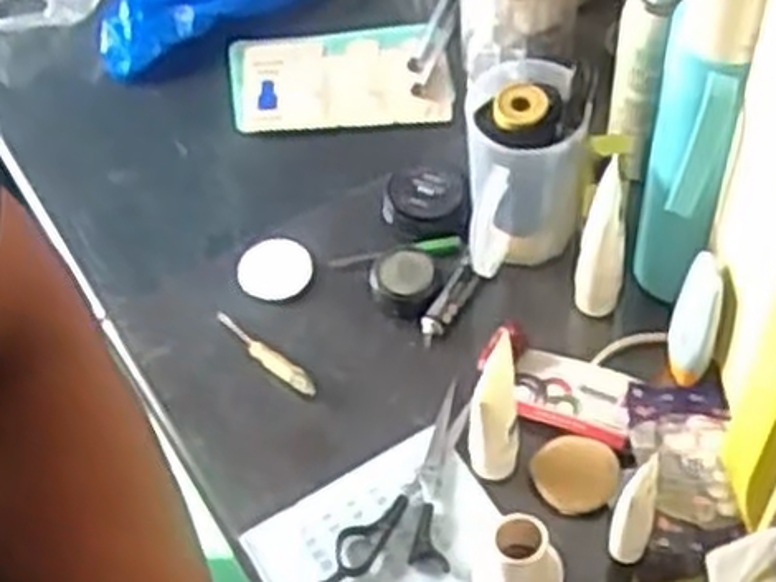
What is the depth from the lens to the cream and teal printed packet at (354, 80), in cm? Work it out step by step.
Edges: (230, 86), (450, 73)
True size parallel to the image plane ≈ 16.7 cm
Size in the image = √((450 − 230)² + (86 − 73)²) = 220 px
Focal length ≈ 1190 px
Depth = focal length × true size ÷ size in the image = 1190 × 16.7 ÷ 220 = 90.3 cm
